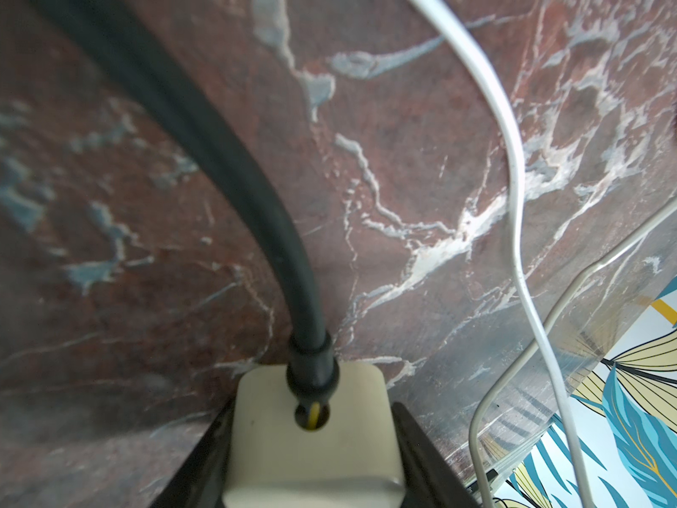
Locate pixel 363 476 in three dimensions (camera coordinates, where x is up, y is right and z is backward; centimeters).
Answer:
(-5.0, 0.6, -7.0)

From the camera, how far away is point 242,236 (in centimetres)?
6.5

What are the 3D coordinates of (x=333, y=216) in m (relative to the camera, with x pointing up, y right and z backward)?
(0.009, -0.002, -0.076)

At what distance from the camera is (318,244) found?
78 mm

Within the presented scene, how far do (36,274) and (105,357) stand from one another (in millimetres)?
24

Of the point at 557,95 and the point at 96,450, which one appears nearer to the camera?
the point at 96,450

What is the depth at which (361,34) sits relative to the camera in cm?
5.8

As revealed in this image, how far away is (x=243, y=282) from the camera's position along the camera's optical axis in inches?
2.79

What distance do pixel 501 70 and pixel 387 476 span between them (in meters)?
0.104

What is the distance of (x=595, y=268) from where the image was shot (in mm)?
223

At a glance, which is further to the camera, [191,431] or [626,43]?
[626,43]

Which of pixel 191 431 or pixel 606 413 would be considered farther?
pixel 606 413

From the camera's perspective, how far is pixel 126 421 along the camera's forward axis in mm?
72

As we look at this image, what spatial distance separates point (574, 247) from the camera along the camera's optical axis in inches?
7.23

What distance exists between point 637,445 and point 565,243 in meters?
0.647

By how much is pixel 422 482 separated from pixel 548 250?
14.3cm

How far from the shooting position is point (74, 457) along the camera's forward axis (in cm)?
6.9
